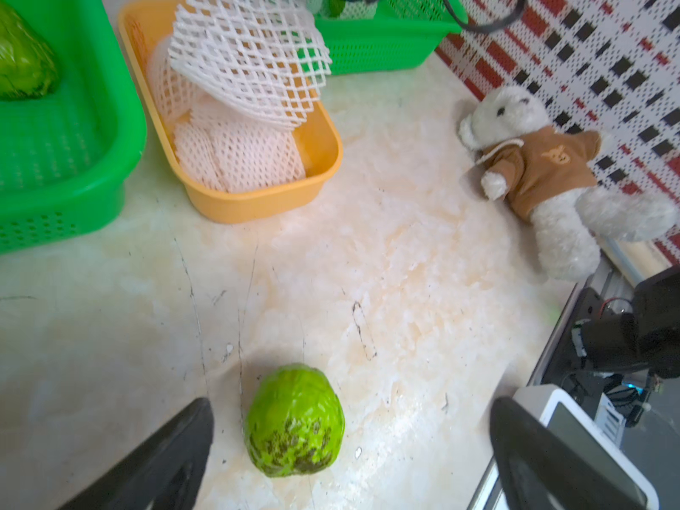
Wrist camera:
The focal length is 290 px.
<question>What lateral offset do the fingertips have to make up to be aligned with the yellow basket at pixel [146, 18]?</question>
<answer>Around 211 mm left.</answer>
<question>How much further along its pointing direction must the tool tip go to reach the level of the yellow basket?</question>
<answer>About 303 mm along the axis.</answer>
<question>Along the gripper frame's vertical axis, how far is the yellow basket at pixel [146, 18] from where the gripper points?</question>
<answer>The gripper should go 156 mm up.</answer>
